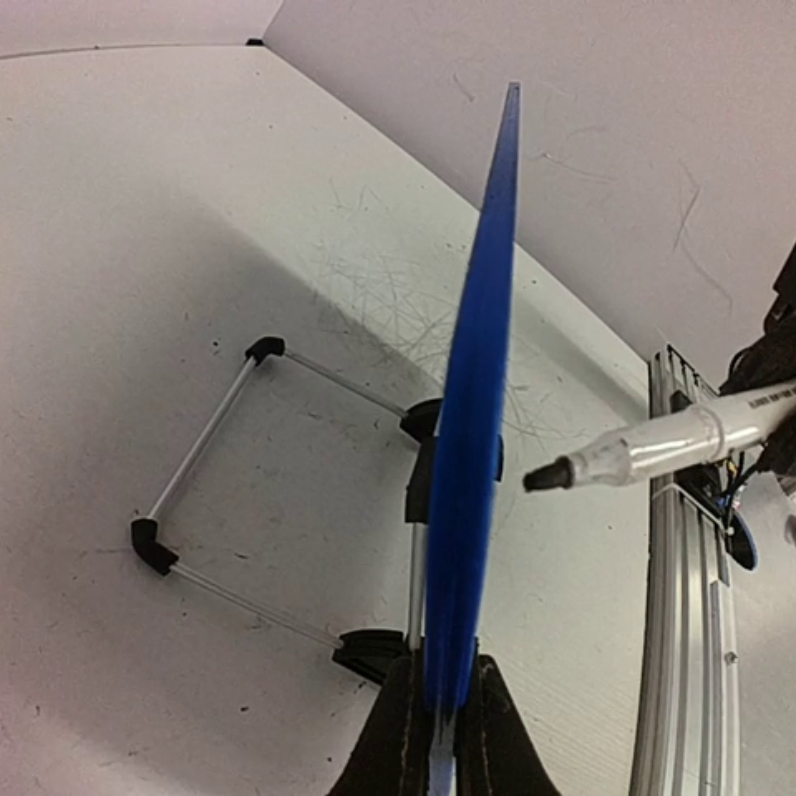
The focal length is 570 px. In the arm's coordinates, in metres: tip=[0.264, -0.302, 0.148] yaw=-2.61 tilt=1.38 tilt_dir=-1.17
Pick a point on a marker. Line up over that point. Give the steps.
Marker: at (679, 445)
Where the gripper would land: (233, 770)
Gap right in the image ~ 0.005 m
Gap up in the image ~ 0.017 m
Image right, in the arm's axes = (cos(yaw), sin(yaw)) = (cos(-2.61), sin(-2.61)) = (-0.862, -0.507)
Image up, in the arm's axes = (-sin(yaw), cos(yaw)) = (0.507, -0.862)
Move = gap right * image right + gap up * image up = 0.005 * (-0.862, -0.507) + 0.017 * (0.507, -0.862) = (0.004, -0.017) m
New position = tip + move = (0.264, -0.302) + (0.004, -0.017) = (0.268, -0.319) m
Length of the move = sqrt(0.004**2 + (-0.017)**2) = 0.017 m
Lined up before moving (within 0.02 m)? 0.017 < 0.02, so yes
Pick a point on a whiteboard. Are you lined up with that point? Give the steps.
Whiteboard: at (476, 415)
Where the gripper would land: (233, 770)
Gap right in the image ~ -0.034 m, ignoring height (the point only appears right of the landing spot because of the viewpoint)
Gap up in the image ~ -0.001 m
Image right, in the arm's axes = (cos(yaw), sin(yaw)) = (cos(-2.61), sin(-2.61)) = (-0.862, -0.507)
Image up, in the arm's axes = (-sin(yaw), cos(yaw)) = (0.507, -0.862)
Move = gap right * image right + gap up * image up = -0.034 * (-0.862, -0.507) + (-0.001) * (0.507, -0.862) = (0.029, 0.018) m
New position = tip + move = (0.264, -0.302) + (0.029, 0.018) = (0.293, -0.284) m
Length of the move = sqrt(0.029**2 + 0.018**2) = 0.034 m
Lined up (within 0.02 m)? 0.034 >= 0.02, so no
